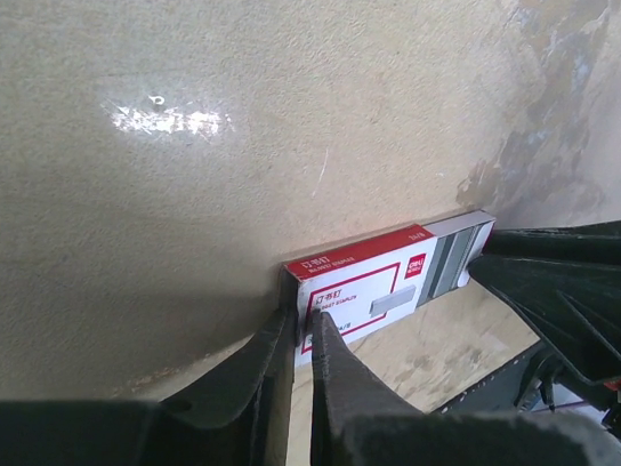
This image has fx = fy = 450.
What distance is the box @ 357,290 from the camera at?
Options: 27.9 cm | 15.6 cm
15.6 cm
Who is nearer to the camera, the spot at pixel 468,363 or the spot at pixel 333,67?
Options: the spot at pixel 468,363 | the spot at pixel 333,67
the spot at pixel 333,67
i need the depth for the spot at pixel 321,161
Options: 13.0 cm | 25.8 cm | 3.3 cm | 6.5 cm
13.0 cm
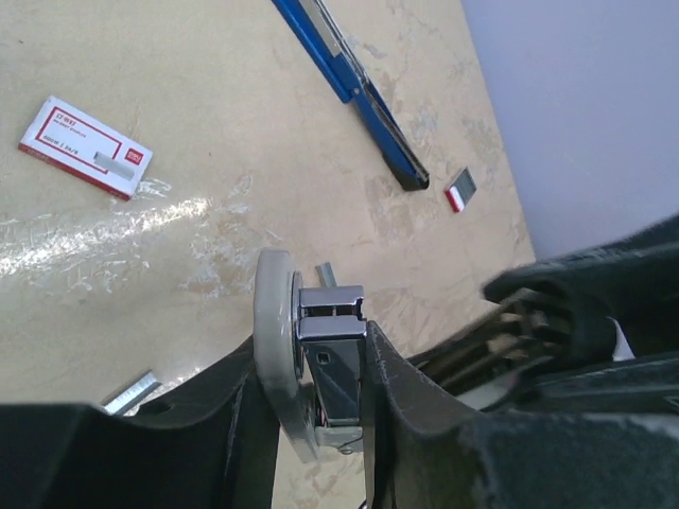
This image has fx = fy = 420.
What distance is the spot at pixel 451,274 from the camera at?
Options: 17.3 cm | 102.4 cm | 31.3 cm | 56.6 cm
56.6 cm
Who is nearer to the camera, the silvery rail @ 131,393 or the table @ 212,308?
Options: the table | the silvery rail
the silvery rail
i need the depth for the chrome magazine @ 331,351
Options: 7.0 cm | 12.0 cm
12.0 cm
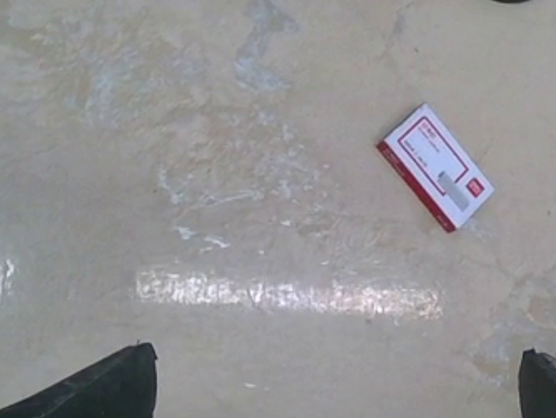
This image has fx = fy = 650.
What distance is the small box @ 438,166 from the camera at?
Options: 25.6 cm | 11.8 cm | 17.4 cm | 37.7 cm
37.7 cm
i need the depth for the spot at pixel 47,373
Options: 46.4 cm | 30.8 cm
30.8 cm
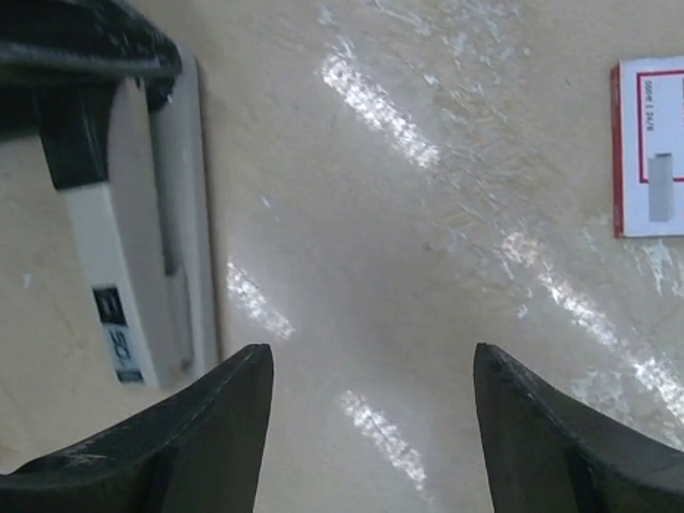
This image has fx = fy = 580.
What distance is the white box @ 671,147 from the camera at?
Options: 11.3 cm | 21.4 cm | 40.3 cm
21.4 cm
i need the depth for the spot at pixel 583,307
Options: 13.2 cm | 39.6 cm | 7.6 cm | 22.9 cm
22.9 cm
